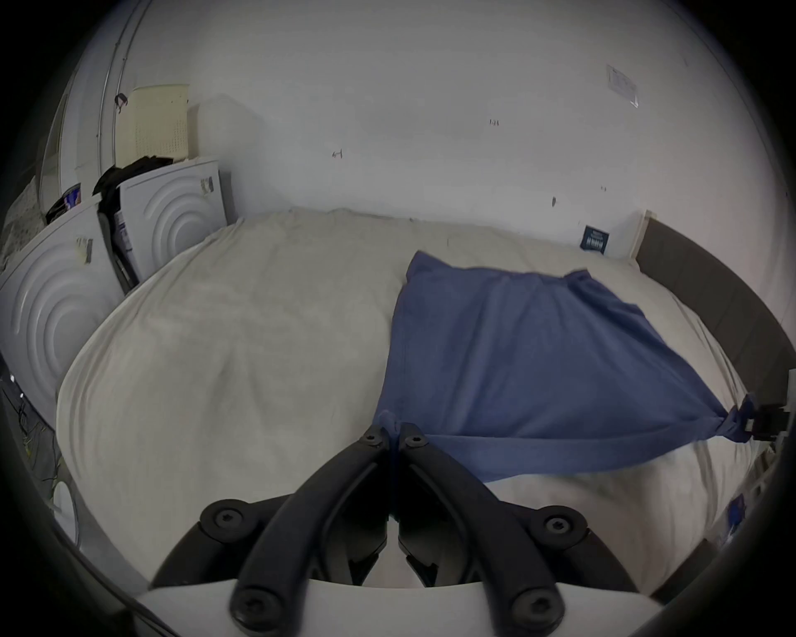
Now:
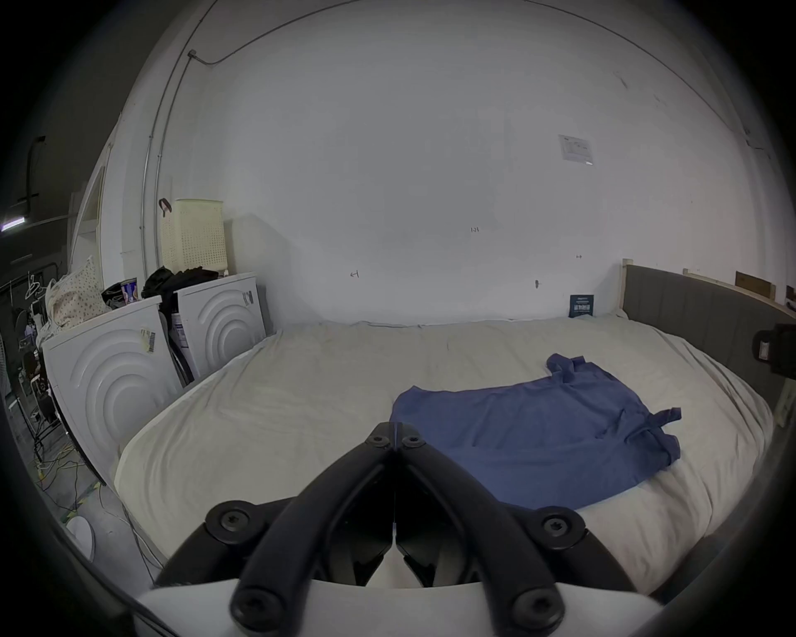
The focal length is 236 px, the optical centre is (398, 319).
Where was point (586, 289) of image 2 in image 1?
[602, 225]
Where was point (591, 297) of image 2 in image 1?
[606, 236]
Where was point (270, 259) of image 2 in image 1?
[238, 141]
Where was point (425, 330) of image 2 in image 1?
[418, 224]
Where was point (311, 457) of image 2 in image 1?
[242, 388]
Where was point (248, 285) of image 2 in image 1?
[207, 170]
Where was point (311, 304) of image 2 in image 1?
[281, 190]
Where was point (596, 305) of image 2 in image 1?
[609, 246]
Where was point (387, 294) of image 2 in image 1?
[374, 179]
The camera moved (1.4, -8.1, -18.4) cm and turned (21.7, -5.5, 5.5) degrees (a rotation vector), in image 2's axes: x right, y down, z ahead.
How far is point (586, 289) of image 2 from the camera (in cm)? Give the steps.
Match in image 1: (602, 225)
Lens distortion: too large to triangulate
Depth by eye ~ 106.0 cm
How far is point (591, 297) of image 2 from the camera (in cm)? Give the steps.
Match in image 1: (606, 236)
Lens distortion: too large to triangulate
Depth by eye ~ 106.5 cm
